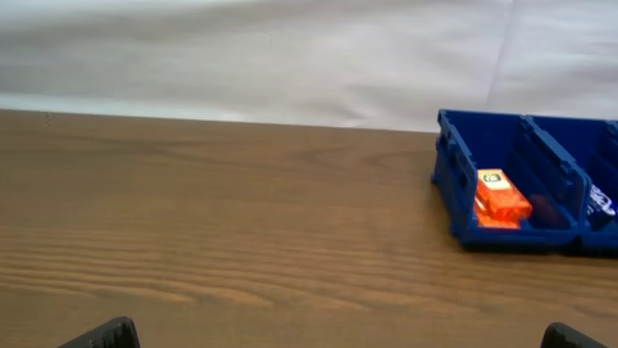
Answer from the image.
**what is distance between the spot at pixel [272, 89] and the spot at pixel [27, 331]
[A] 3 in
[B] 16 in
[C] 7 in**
B

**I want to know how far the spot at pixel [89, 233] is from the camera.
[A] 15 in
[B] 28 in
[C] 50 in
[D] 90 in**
A

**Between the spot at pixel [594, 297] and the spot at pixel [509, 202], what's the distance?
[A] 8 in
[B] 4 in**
B

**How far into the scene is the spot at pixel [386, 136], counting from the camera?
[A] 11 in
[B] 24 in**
B

